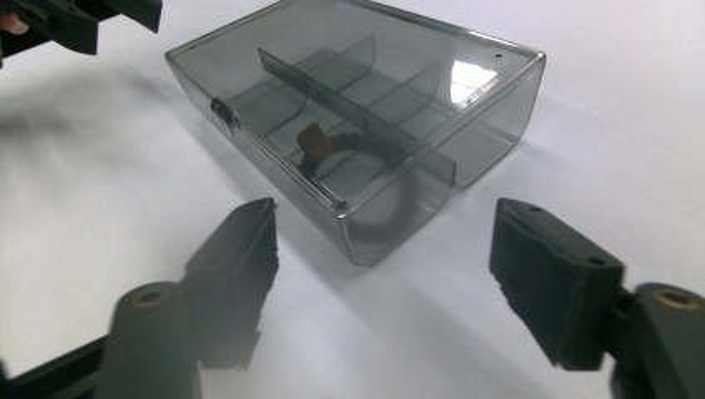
**Along the viewing direction, how far away is the surface at [318, 240]? No need to be exact. Spell it out.**
one hundred seventy-two millimetres

**Straight-line distance, the surface at [690, 145] to the smoky compartment box located at [366, 125]? No need to be exact. Spell it out.**
one hundred sixty-one millimetres

**Distance, the surface at [496, 22] to the surface at [468, 102]? No need to be exact. Spell it out.**
one hundred eighty-one millimetres

**I'd like the distance from the camera to the surface at [496, 22]. No need to be exact. Spell it out.**
two hundred eighty-four millimetres

**How far is it from the surface at [318, 240] over to the surface at [220, 291]? No need to be exact. Spell it out.**
one hundred seven millimetres

**What is the direct line distance between the surface at [283, 70] and the surface at [315, 376]? No need to be exact. Spell it out.**
one hundred ninety-six millimetres

**which is deeper the smoky compartment box located at [366, 125] or the surface at [315, 376]**
the smoky compartment box located at [366, 125]

